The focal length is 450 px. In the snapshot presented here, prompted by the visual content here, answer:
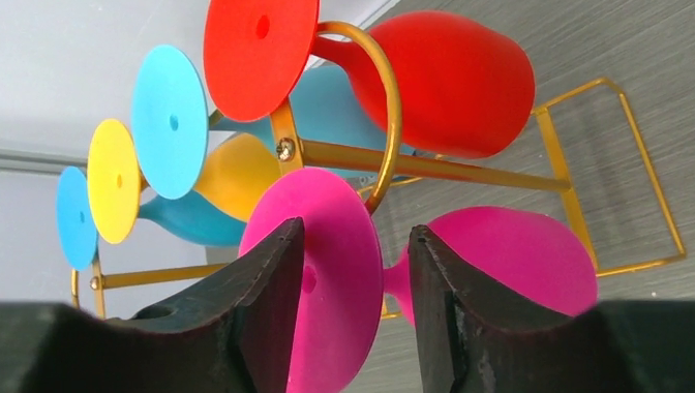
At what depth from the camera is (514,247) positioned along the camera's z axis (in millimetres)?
201

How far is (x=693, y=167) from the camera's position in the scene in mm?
341

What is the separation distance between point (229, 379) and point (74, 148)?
35.18 inches

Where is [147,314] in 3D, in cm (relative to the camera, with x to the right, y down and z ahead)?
(-3.3, 2.0, 7.6)

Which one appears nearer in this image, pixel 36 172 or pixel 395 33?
pixel 395 33

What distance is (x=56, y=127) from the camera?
29.32 inches

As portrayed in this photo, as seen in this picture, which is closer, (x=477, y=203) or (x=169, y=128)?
(x=169, y=128)

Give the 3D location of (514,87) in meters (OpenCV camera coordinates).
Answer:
(0.094, -0.062, 0.247)

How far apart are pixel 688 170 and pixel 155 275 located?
1.399 feet

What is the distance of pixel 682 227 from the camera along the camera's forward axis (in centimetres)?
34.4

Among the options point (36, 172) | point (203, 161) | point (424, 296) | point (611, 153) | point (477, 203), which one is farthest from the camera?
point (36, 172)

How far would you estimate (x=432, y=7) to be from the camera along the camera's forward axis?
54.0 cm

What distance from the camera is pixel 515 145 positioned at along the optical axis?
17.68 inches

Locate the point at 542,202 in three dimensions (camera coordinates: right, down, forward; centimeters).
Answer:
(18.9, 0.5, 42.6)

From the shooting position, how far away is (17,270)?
2.470ft

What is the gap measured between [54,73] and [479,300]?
0.72 metres

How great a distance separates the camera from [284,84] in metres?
0.16

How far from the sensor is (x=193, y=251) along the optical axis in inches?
37.76

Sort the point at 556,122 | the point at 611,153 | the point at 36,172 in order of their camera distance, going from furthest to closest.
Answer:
the point at 36,172
the point at 556,122
the point at 611,153

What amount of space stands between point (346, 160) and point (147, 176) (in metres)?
0.12

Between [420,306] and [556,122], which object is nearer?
[420,306]

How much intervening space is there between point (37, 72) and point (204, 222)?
0.43 metres

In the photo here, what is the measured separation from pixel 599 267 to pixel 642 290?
37 mm
